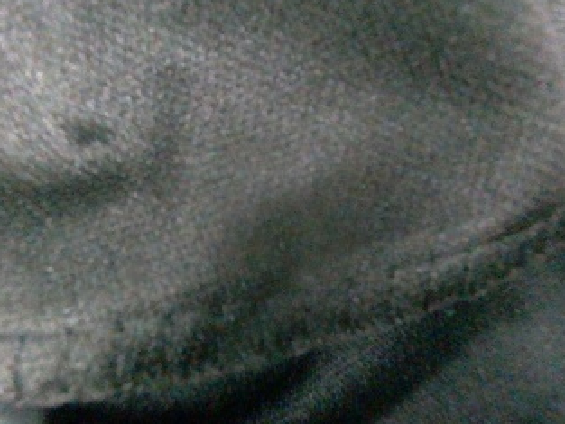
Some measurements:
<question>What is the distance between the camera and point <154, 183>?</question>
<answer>2.5 in</answer>
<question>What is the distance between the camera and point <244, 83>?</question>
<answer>2.6 in</answer>
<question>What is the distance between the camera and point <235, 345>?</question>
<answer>2.5 in</answer>
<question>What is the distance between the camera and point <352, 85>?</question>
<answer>2.6 in</answer>
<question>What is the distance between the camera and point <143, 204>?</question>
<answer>2.5 in</answer>
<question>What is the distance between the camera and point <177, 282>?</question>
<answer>2.4 in</answer>
